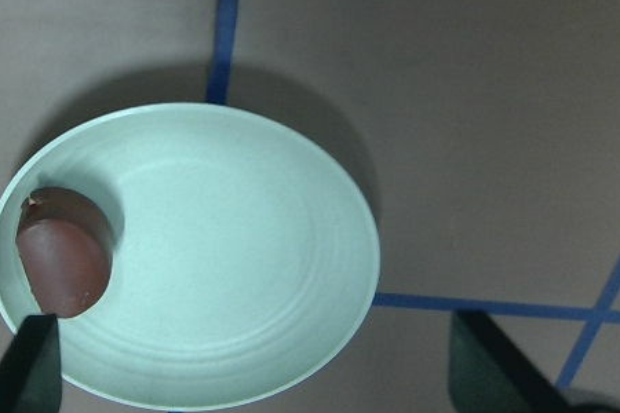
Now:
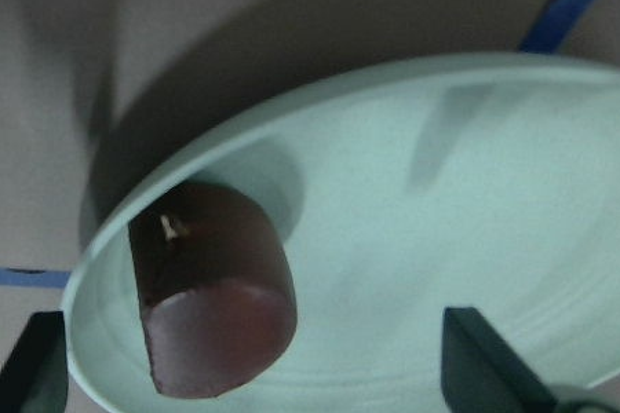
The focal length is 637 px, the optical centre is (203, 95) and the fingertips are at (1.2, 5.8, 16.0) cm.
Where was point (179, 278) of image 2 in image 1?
[36, 218]
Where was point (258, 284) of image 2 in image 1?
[82, 230]
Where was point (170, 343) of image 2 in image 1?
[32, 259]
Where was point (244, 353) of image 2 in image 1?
[77, 275]
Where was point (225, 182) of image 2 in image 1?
[74, 189]
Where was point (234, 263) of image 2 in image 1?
[69, 216]
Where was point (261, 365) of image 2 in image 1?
[90, 291]
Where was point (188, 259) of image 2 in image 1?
[41, 210]
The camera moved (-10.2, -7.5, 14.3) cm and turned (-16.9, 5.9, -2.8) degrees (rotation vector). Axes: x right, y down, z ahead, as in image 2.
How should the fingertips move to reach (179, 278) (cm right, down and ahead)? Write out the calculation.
Match in image 1: (36, 218)
Lens distortion: small
With the camera's turn undone = (36, 218) rotated by (16.9, -5.9, 2.8) degrees = (-36, 19)
Disparity in y = 19 - 278 = -259 px
Pixels from centre = 19 - 95 = -76 px
Depth = (focal length * move down - pixels from centre * move ahead) / disparity = (637 * (-7.5) - (-76) * 14.3) / (-259) = (-4777.5 - (-1086.8)) / (-259) = -3690.7 / (-259) = 14.2 cm
Right of the camera = (x - centre x) * depth / focal length = (179 - 203) * 14.2 / 637 = -0.5 cm
Down from the camera = (y - centre y) * depth / focal length = (278 - 95) * 14.2 / 637 = 4.1 cm
Offset = (right, down, depth) - fingertips = (-0.5, 4.1, 14.2) - (1.2, 5.8, 16.0) = (-1.7, -1.7, -1.8) cm
Would the fingertips close on that exact spot? no
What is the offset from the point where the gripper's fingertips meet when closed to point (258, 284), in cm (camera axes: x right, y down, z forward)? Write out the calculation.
Match in image 1: (82, 230)
Lens distortion: small
With the camera's turn undone = (82, 230) rotated by (16.9, -5.9, 2.8) degrees = (13, 33)
Disparity in y = 33 - 284 = -251 px
Pixels from centre = 33 - 95 = -62 px
Depth = (focal length * move down - pixels from centre * move ahead) / disparity = (637 * (-7.5) - (-62) * 14.3) / (-251) = (-4777.5 - (-886.6)) / (-251) = -3890.9 / (-251) = 15.5 cm
Right of the camera = (x - centre x) * depth / focal length = (258 - 203) * 15.5 / 637 = 1.3 cm
Down from the camera = (y - centre y) * depth / focal length = (284 - 95) * 15.5 / 637 = 4.6 cm
Offset = (right, down, depth) - fingertips = (1.3, 4.6, 15.5) - (1.2, 5.8, 16.0) = (0.1, -1.2, -0.5) cm
Would the fingertips close on that exact spot? maybe
